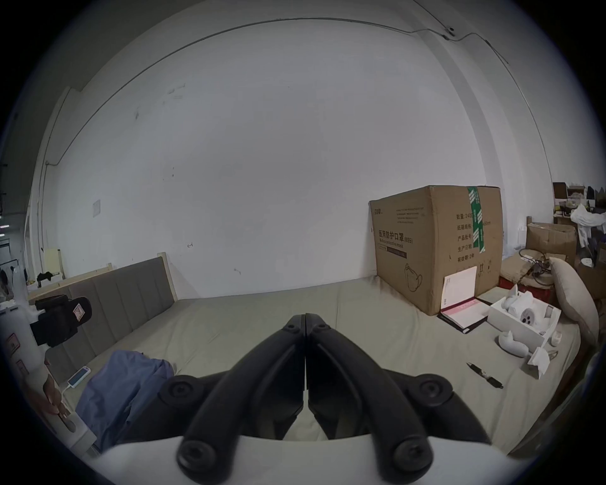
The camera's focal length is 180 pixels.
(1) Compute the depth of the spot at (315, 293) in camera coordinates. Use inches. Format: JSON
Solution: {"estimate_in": 40.2}
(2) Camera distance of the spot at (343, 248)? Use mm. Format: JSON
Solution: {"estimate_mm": 1140}
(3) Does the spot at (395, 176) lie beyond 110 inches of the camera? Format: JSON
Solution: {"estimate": false}
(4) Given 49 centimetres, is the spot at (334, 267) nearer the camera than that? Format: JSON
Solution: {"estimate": false}
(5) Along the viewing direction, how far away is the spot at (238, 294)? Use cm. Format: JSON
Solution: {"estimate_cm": 116.3}
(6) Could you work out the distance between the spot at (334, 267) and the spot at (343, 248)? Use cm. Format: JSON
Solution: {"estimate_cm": 13.8}
